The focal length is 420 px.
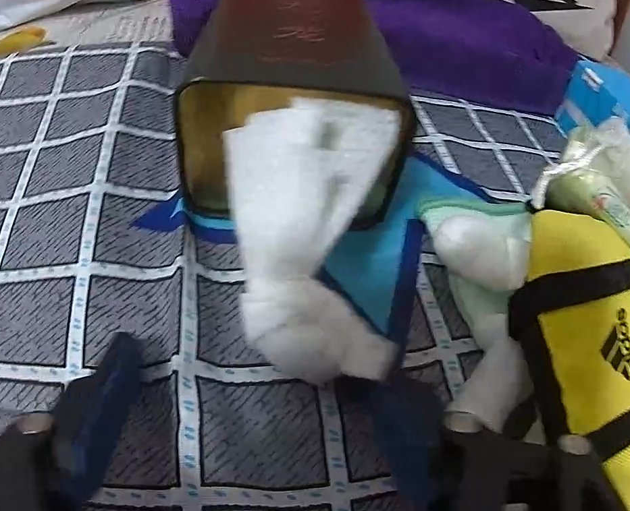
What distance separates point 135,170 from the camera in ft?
0.54

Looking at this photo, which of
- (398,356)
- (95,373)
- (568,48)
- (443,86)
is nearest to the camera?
(95,373)

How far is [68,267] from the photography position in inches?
5.11

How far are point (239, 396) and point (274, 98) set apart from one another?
9.0cm

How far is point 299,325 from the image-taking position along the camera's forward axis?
0.353 ft

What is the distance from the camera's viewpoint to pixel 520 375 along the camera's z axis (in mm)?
109

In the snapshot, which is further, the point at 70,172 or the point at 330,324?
the point at 70,172

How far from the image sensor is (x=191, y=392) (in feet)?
0.35

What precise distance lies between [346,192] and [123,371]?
0.08 meters

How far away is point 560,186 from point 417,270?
6.6 centimetres

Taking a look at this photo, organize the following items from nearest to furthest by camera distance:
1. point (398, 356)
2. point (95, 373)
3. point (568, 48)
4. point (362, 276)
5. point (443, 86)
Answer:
point (95, 373), point (398, 356), point (362, 276), point (443, 86), point (568, 48)

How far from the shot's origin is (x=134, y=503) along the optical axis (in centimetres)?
8.7

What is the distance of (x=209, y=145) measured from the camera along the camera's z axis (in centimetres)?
13.5

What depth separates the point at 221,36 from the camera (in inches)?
5.31

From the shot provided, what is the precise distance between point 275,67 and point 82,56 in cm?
16.3

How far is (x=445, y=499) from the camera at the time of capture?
6.5cm

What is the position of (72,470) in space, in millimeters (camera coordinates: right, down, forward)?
(-42, 41, 59)

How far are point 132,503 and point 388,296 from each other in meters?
0.11

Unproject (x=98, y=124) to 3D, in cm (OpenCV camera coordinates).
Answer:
(-10.4, -6.4, 17.5)

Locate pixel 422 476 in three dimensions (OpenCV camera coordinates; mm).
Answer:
(23, 44, 72)

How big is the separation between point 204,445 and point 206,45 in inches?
5.14

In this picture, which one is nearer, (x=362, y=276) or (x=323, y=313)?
(x=323, y=313)
